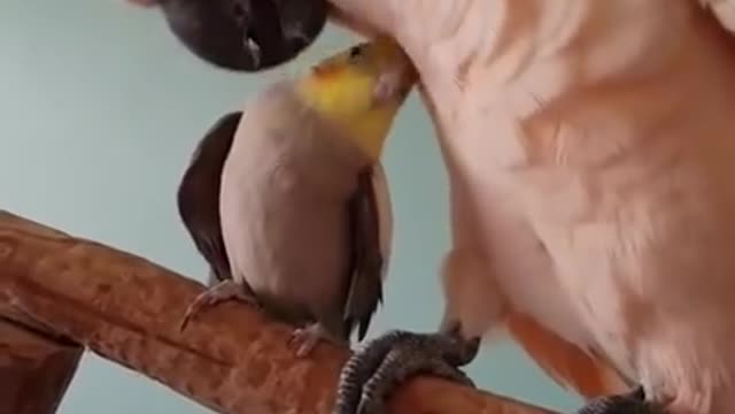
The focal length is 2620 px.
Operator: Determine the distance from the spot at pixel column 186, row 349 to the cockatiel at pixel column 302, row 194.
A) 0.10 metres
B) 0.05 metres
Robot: A) 0.10 metres
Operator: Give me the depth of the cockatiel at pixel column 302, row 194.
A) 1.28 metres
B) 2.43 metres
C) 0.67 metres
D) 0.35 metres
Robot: A) 1.28 metres
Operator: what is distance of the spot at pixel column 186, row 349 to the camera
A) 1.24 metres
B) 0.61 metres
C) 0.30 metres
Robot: A) 1.24 metres
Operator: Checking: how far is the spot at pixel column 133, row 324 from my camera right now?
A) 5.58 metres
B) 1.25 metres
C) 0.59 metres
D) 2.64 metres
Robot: B) 1.25 metres
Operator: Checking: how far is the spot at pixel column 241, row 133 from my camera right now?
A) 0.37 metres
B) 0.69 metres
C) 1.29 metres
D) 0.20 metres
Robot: C) 1.29 metres
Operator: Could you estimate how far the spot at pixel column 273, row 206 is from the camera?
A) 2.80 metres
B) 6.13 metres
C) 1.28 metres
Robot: C) 1.28 metres
